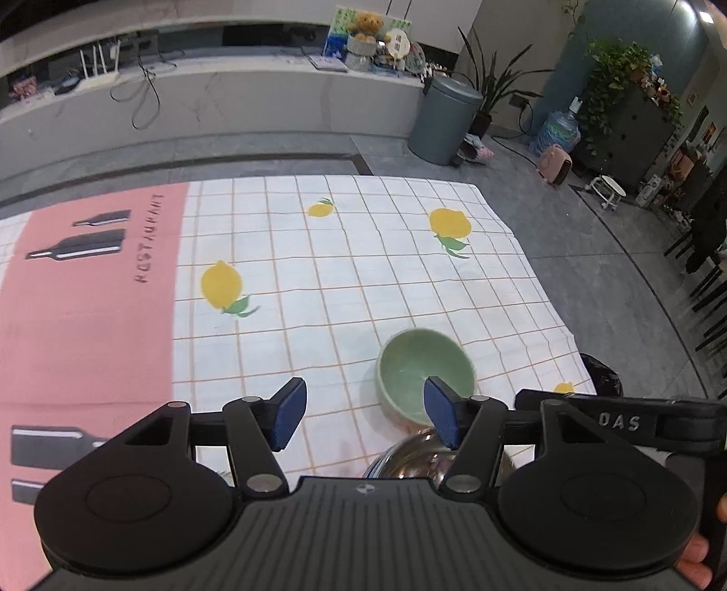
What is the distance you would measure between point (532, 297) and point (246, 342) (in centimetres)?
41.0

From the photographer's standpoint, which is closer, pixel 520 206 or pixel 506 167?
pixel 520 206

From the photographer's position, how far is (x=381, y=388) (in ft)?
0.907

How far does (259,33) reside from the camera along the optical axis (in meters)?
1.114

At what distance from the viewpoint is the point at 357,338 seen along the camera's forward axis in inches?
14.13

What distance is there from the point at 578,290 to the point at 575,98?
5.036 ft

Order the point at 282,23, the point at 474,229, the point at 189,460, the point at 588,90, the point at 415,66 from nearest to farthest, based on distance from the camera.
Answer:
1. the point at 189,460
2. the point at 474,229
3. the point at 282,23
4. the point at 415,66
5. the point at 588,90

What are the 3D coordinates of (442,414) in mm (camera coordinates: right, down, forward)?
(28, 39, 112)

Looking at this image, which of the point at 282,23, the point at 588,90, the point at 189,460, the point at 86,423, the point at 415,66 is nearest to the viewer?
the point at 189,460

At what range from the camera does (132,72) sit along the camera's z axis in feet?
2.938

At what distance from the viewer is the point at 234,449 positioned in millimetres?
71

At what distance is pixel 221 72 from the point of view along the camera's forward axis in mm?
1003

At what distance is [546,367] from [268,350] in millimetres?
349

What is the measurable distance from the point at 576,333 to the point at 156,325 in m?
1.234

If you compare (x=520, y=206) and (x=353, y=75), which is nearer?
(x=353, y=75)

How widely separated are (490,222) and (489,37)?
155.4 centimetres

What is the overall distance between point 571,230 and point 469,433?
1.811 meters

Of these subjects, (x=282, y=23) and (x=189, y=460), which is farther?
(x=282, y=23)

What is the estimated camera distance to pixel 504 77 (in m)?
1.365

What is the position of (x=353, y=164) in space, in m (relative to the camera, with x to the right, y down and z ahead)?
(-0.038, -0.559, 1.292)

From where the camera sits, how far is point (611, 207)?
6.281 feet

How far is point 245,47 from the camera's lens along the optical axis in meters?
1.155

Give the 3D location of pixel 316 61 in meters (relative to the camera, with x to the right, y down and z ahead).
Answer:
(-0.204, -1.066, 1.212)
